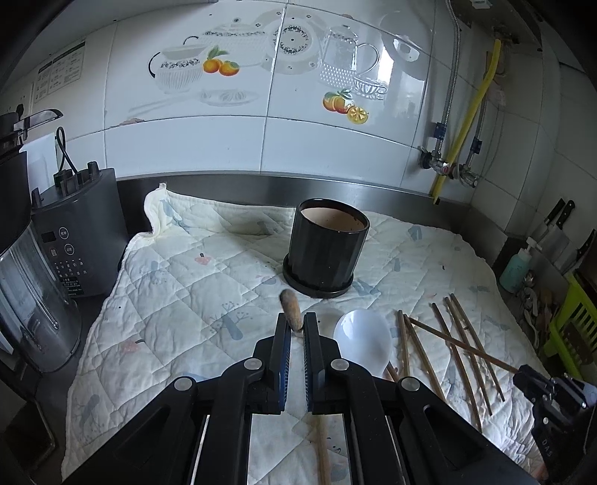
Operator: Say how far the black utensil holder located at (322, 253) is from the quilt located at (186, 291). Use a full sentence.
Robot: The Euclidean distance from the black utensil holder located at (322, 253) to the quilt located at (186, 291) measures 196 mm.
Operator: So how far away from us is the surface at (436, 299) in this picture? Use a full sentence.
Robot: The z-distance from the camera to the surface at (436, 299) is 361 mm.
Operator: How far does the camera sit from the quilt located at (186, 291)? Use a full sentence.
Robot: The quilt located at (186, 291) is at a depth of 294 mm.
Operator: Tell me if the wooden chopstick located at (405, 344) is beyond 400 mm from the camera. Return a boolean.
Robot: false
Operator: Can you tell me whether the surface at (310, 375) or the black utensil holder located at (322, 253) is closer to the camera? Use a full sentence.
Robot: Comparing how far the surface at (310, 375) and the black utensil holder located at (322, 253) are from the camera, the nearer is the surface at (310, 375).
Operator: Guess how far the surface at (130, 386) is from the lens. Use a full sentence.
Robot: From the viewpoint of this photo, the surface at (130, 386) is 166 mm away.
